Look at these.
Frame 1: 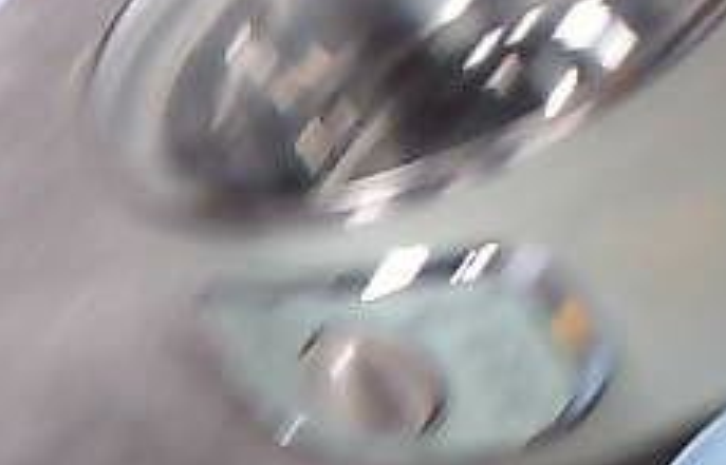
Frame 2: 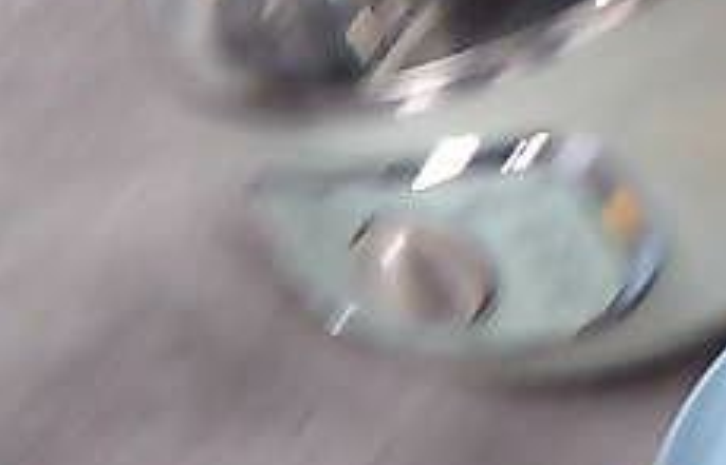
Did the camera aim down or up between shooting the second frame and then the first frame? up
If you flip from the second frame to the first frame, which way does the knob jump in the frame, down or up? down
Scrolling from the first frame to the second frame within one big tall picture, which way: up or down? down
